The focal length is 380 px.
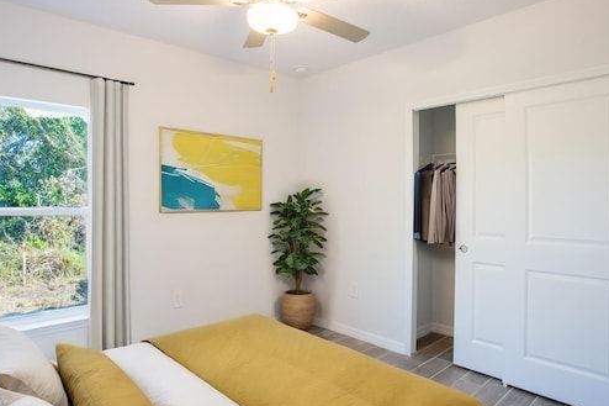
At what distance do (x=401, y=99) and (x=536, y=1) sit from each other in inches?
45.6

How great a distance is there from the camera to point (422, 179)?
11.6ft

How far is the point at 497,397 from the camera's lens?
8.91ft

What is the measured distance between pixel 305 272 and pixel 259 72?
7.08 ft

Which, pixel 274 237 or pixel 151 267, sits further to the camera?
pixel 274 237

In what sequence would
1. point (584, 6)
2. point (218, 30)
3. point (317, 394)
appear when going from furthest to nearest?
point (218, 30) → point (584, 6) → point (317, 394)

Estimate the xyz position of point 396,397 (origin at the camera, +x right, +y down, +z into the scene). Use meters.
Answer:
(0.36, 0.77, 1.54)

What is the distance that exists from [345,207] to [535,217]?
1.66 metres

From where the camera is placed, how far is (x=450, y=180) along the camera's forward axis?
3.40 m

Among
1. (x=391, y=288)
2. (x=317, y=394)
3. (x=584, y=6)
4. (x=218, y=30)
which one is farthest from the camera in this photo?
(x=391, y=288)

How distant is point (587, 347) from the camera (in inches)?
100

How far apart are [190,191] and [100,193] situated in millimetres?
768

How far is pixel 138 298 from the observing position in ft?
10.2

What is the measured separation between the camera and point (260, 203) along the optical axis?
3959 millimetres

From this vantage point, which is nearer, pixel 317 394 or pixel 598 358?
pixel 317 394

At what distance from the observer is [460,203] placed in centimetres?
318

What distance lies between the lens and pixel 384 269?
3.60 meters

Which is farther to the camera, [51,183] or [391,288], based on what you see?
[391,288]

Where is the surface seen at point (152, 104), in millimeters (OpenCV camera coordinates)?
(-1303, -843, 3200)

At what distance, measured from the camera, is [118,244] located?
2.93 m

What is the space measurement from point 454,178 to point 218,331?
237 centimetres

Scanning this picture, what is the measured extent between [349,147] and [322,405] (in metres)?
2.76

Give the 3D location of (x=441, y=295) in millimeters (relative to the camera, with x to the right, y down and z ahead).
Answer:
(1416, 956, 4041)
